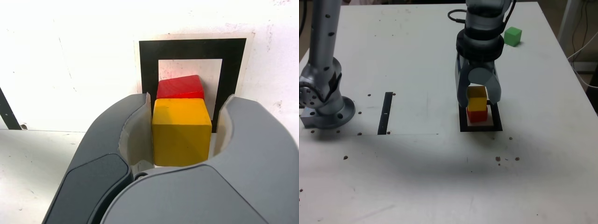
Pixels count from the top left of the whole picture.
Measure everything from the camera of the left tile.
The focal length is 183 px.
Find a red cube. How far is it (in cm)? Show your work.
Position in the image: (180, 87)
Edges: (158, 86), (203, 87)
Span in the image = sqrt((203 - 158)^2 + (87 - 86)^2) = 45 px
Actual span ≈ 4.1 cm
Distance from the camera = focal length * actual span / span in the image = 183 * 4.1 / 45 = 16.7 cm
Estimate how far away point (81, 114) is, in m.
0.22
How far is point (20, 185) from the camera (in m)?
0.32
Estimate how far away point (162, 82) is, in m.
0.18
